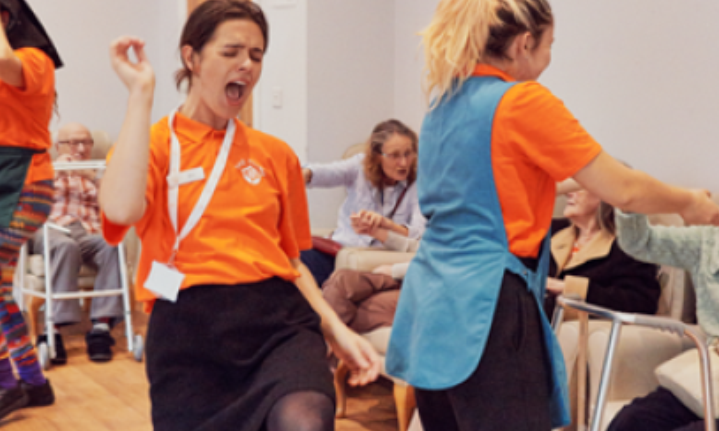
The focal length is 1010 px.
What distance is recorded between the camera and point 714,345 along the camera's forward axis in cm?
267

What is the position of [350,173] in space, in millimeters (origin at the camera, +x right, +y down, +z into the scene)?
(-38, -180, 4367)

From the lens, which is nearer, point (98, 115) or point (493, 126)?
point (493, 126)

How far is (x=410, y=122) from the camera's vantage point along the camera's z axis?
201 inches

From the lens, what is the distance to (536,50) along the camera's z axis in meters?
1.88

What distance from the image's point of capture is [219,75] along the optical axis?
1.86 metres

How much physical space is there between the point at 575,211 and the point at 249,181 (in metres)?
1.71

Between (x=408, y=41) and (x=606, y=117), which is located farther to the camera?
(x=408, y=41)

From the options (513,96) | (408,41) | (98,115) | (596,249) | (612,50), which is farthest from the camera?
(98,115)

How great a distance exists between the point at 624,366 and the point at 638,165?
3.73ft

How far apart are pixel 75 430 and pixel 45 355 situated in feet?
3.27

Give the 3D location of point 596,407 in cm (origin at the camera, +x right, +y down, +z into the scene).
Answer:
(50, 40, 211)

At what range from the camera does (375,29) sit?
17.0 feet

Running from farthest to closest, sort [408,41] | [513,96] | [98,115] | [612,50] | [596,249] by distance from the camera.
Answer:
[98,115] > [408,41] > [612,50] > [596,249] > [513,96]

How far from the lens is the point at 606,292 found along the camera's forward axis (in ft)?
10.1

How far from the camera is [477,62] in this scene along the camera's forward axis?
185 centimetres

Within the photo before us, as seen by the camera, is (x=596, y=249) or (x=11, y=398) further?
(x=11, y=398)

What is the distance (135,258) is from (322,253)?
2.03 metres

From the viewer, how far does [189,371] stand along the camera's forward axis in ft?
5.89

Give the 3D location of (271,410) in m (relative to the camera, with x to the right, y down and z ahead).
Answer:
(-0.15, 0.34, 1.74)

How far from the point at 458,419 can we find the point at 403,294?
277 millimetres

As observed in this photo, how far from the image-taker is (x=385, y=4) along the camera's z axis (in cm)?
519

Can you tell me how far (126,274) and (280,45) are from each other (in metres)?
1.43
